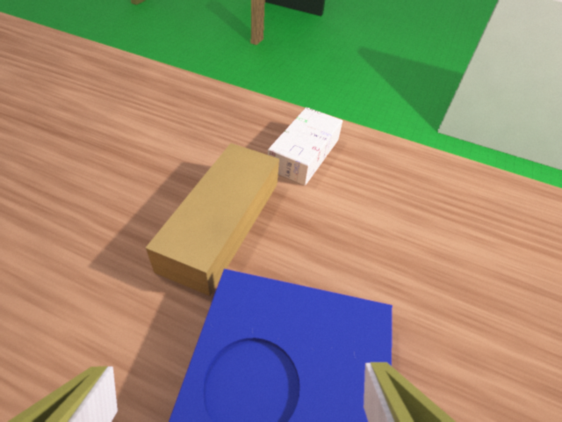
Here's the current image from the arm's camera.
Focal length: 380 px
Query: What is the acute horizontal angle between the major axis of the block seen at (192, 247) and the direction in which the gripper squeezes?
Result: 67°
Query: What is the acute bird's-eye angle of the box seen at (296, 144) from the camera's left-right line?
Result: 62°
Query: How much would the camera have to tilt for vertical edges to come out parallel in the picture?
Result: 49°
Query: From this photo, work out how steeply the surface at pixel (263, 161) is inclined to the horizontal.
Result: 0°
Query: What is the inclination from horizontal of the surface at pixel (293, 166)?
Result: 90°
